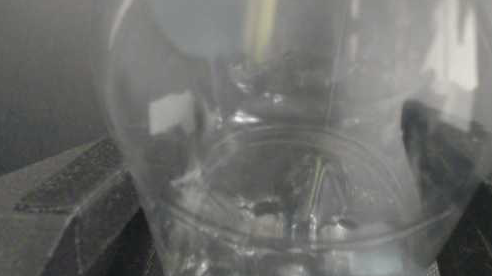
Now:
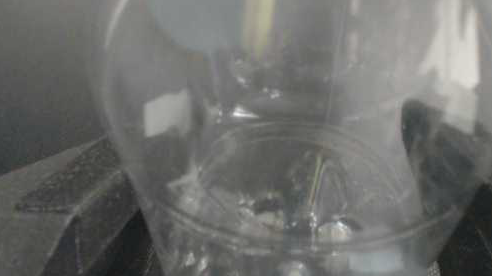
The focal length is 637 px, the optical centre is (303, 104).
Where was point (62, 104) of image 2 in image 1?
[64, 105]
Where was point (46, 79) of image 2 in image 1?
[48, 81]
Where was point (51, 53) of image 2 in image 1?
[53, 55]
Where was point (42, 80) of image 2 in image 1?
[44, 82]
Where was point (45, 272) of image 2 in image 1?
on the gripper
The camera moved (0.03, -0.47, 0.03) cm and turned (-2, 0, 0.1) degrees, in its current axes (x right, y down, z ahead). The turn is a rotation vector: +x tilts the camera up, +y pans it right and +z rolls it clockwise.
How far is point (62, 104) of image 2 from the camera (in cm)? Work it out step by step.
In image 1: (64, 105)
Lens distortion: small
Without the rotation = (64, 105) rotated by (2, 0, -0.1) degrees = (64, 83)
Disparity in y = 83 - 104 = -21 px
Pixels from centre = 83 - 104 = -21 px
Depth = (focal length * move down - pixels from centre * move ahead) / disparity = (637 * (-0.47) - (-21) * 0.03) / (-21) = (-299.39 - (-0.63)) / (-21) = -298.76 / (-21) = 14.2 cm
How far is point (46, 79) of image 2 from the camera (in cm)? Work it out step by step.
In image 1: (48, 81)
Lens distortion: small
Without the rotation = (48, 81) rotated by (2, 0, -0.1) degrees = (47, 59)
Disparity in y = 59 - 79 = -20 px
Pixels from centre = 59 - 104 = -45 px
Depth = (focal length * move down - pixels from centre * move ahead) / disparity = (637 * (-0.47) - (-45) * 0.03) / (-20) = (-299.39 - (-1.35)) / (-20) = -298.04 / (-20) = 14.9 cm
